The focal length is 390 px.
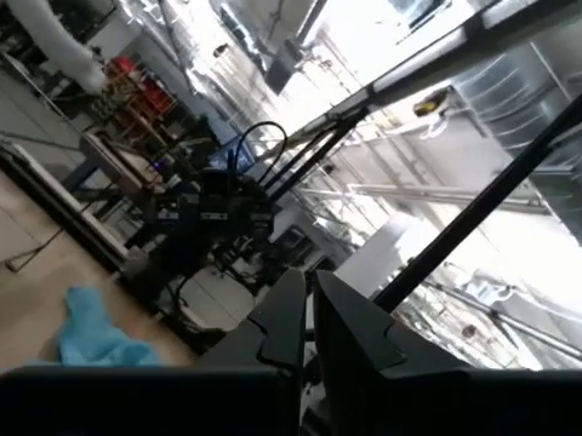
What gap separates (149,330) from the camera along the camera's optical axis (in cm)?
66.4

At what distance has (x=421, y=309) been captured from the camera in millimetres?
4849

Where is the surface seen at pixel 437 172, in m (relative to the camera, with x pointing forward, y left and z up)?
(4.416, -1.620, 0.504)

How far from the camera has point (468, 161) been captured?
151.39 inches

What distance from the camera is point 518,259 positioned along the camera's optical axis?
4079 millimetres

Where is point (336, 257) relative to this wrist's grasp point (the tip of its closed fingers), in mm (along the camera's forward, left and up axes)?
(4666, -537, -459)

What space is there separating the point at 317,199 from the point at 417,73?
2793 millimetres

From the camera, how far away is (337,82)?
419.4cm

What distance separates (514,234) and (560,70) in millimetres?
1970

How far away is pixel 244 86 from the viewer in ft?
16.606

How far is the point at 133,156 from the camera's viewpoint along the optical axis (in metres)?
2.109

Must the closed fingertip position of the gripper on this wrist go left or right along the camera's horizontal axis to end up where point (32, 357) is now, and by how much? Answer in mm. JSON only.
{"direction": "left", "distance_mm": 269}

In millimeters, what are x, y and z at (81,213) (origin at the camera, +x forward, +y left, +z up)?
(779, 424, 8)

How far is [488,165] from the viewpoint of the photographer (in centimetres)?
365.0

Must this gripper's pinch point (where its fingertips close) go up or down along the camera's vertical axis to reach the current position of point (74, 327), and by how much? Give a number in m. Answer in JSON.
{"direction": "down", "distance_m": 0.114}

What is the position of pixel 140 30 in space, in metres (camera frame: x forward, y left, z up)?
(4.746, 1.854, 2.296)

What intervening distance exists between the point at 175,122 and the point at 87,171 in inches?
129.55

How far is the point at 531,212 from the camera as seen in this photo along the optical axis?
3573 mm

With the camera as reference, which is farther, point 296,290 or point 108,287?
point 108,287

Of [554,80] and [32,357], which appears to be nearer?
[32,357]

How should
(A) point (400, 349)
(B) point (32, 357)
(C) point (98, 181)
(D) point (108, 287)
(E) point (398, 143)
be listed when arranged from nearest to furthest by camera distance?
(A) point (400, 349)
(B) point (32, 357)
(D) point (108, 287)
(C) point (98, 181)
(E) point (398, 143)

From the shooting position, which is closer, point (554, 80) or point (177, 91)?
point (554, 80)

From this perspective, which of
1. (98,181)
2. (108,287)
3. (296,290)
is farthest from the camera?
(98,181)

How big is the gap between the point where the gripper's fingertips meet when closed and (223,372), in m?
0.076

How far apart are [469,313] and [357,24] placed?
3.512m

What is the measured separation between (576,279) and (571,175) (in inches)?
53.24

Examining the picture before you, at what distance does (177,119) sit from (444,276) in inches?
149.10
